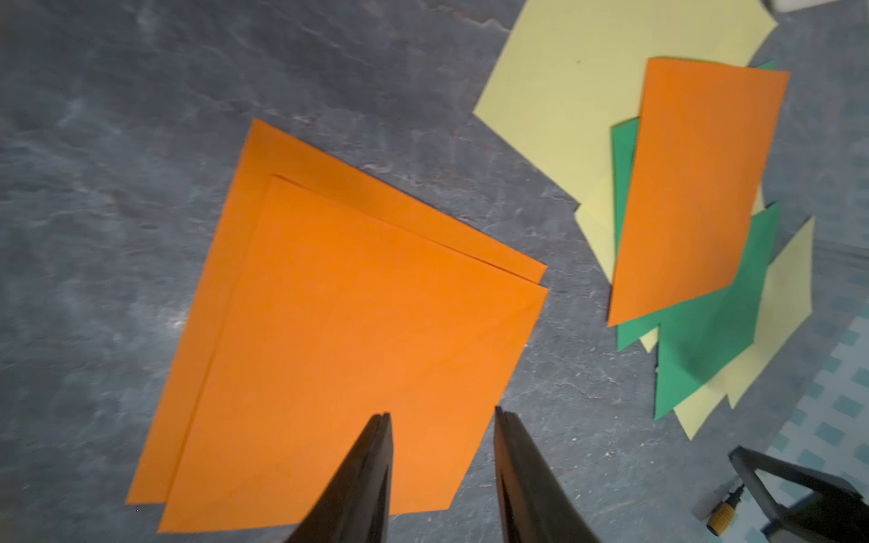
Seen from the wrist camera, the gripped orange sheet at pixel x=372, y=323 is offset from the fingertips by 3.8 cm to the left.
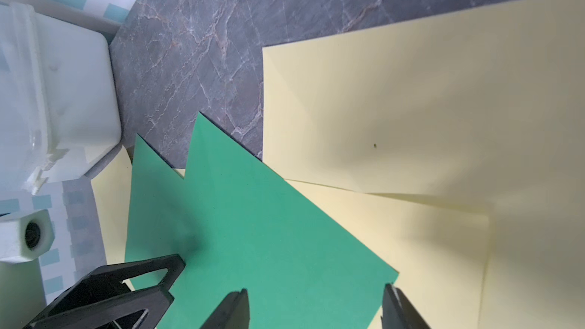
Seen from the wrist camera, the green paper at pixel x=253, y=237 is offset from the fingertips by 4.4 cm to the left.
